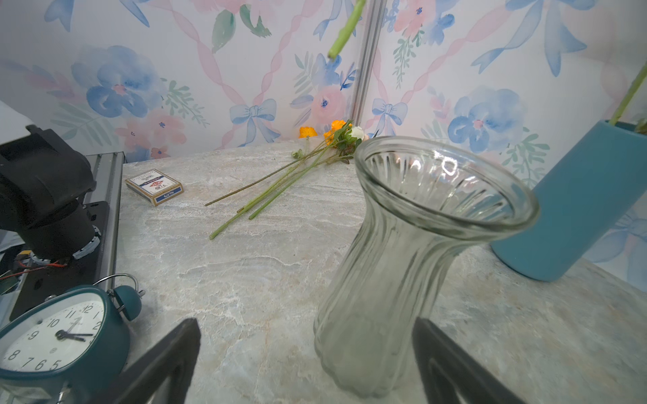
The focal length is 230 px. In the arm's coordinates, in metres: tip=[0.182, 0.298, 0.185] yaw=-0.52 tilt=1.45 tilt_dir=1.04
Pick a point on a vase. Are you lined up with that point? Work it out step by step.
Vase: pixel (445, 202)
Spot straight below the gripper: below the picture
Error right in the picture ≈ 0.100 m
Error up in the picture ≈ 0.083 m
Picture right, in the arm's axes = (cos(yaw), sin(yaw)) = (cos(-0.52), sin(-0.52)) = (0.868, -0.497)
Picture up, in the arm's axes = (-sin(yaw), cos(yaw)) = (0.497, 0.868)
Move = error right × picture right + error up × picture up = 0.100 × (0.868, -0.497) + 0.083 × (0.497, 0.868) = (0.128, 0.022) m
New position = tip + move = (0.182, 0.298) + (0.128, 0.022) = (0.310, 0.320) m
Length of the move = √(0.128² + 0.022²) = 0.130 m
Lined up (within 0.02 m)? 0.130 ≥ 0.02, so no
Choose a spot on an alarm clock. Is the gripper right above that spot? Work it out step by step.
Alarm clock: pixel (66, 344)
Spot straight below the gripper: below the picture
Error right in the picture ≈ -0.197 m
Error up in the picture ≈ 0.050 m
Picture right, in the arm's axes = (cos(yaw), sin(yaw)) = (cos(-0.52), sin(-0.52)) = (0.868, -0.497)
Picture up, in the arm's axes = (-sin(yaw), cos(yaw)) = (0.497, 0.868)
Move = error right × picture right + error up × picture up = -0.197 × (0.868, -0.497) + 0.050 × (0.497, 0.868) = (-0.146, 0.141) m
New position = tip + move = (0.182, 0.298) + (-0.146, 0.141) = (0.036, 0.439) m
Length of the move = √((-0.146)² + 0.141²) = 0.203 m
Lined up (within 0.02 m)? 0.203 ≥ 0.02, so no
